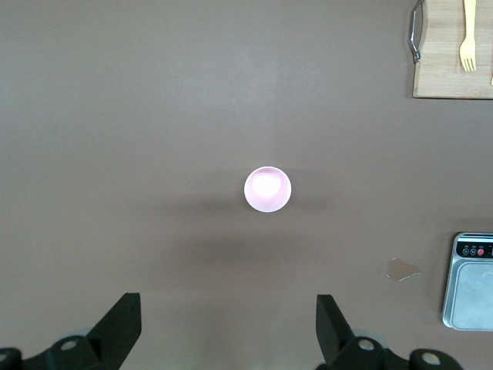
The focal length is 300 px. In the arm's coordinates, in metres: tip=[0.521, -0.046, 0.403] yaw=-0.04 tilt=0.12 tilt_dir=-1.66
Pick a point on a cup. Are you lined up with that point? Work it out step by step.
Cup: pixel (267, 188)
Going straight down, the gripper lands at: (244, 176)
Offset right in the image ≈ 0.044 m
Offset up in the image ≈ -0.023 m
Image right, in the arm's axes = (cos(yaw), sin(yaw)) = (cos(-0.04), sin(-0.04)) = (0.999, -0.040)
Image up, in the arm's axes = (-sin(yaw), cos(yaw)) = (0.040, 0.999)
Move = offset right · image right + offset up · image up = 0.044 · (0.999, -0.040) + (-0.023) · (0.040, 0.999) = (0.043, -0.025) m
New position = tip + move = (0.521, -0.046) + (0.043, -0.025) = (0.564, -0.071) m
Length of the move = √(0.043² + (-0.025)²) = 0.050 m
Lined up (within 0.02 m)? 0.050 ≥ 0.02, so no
